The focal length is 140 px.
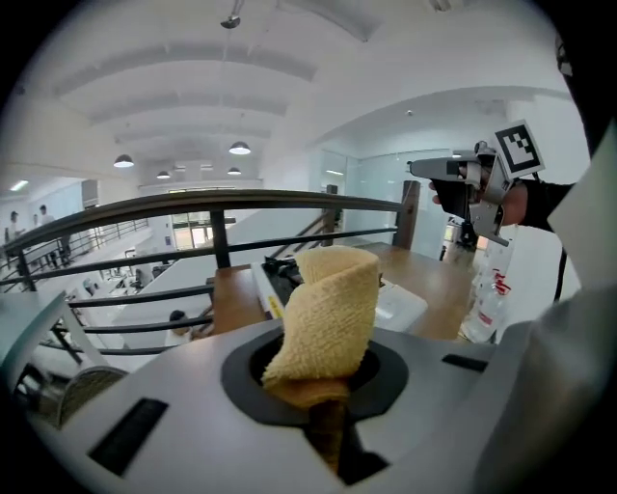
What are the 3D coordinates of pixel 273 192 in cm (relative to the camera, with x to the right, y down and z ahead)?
(-15.1, -22.6, 58.2)

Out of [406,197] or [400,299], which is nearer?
[400,299]

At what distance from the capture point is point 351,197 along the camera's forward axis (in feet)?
2.680

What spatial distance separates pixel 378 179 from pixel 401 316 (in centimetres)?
420.2

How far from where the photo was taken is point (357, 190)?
416.0 centimetres

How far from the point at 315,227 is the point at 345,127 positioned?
169.8 centimetres

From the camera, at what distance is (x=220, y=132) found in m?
3.539

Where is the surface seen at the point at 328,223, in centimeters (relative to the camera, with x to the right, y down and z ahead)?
(34.2, -41.3, 259.9)

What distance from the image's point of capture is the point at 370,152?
3449 mm

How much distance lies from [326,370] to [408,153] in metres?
4.112

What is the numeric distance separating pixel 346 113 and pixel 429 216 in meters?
2.570

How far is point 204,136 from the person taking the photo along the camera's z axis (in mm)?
3479

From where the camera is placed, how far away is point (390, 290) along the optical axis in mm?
266

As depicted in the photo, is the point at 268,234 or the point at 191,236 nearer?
the point at 268,234

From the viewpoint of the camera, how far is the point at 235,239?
192.9 centimetres

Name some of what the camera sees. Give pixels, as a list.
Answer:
- pale yellow terry cloth (328, 310)

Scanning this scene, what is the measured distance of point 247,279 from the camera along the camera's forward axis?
1.437 feet

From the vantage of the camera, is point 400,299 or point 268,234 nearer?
point 400,299
